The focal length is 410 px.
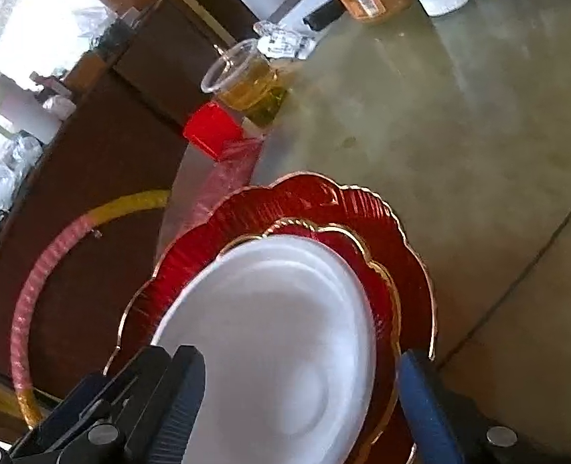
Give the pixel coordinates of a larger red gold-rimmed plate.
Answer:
[325, 202]

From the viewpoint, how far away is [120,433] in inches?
2.91

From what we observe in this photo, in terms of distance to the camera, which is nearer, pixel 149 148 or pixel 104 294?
pixel 104 294

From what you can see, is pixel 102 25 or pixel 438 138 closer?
pixel 438 138

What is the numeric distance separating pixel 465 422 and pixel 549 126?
21.0cm

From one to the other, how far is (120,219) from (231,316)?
0.883 m

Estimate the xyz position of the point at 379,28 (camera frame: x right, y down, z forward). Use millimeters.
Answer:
(94, -209, 378)

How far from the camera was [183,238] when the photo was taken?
0.834 feet

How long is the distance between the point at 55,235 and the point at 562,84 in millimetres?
1044

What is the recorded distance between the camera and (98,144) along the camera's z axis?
1040 mm

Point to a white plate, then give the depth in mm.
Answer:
[278, 356], 187 mm

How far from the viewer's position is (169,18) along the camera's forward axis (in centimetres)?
125.7

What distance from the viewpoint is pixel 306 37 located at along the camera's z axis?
0.466 metres

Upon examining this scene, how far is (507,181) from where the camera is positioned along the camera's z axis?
0.213 meters

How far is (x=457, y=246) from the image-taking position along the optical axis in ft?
0.706

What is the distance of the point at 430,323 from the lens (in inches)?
5.14

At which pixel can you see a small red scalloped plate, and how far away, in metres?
(382, 282), 0.161 metres

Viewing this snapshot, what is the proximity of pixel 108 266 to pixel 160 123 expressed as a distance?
0.481 metres

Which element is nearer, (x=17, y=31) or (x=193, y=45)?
(x=193, y=45)

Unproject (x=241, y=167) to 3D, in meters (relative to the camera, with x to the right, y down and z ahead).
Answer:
(-0.041, -0.060, 0.377)
